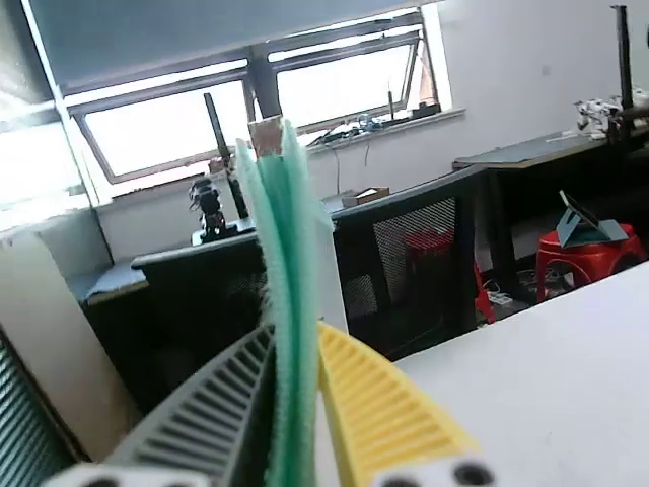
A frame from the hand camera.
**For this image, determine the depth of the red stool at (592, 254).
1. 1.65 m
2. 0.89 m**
1. 1.65 m

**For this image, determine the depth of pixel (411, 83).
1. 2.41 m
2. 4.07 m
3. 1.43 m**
1. 2.41 m

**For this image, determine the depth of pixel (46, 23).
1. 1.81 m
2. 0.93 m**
1. 1.81 m

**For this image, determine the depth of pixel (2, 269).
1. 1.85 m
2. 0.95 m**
2. 0.95 m

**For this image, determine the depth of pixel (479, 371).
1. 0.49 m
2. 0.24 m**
1. 0.49 m

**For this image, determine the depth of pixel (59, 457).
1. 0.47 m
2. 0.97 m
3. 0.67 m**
2. 0.97 m

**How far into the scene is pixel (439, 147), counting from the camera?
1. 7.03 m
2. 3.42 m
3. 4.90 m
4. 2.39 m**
4. 2.39 m

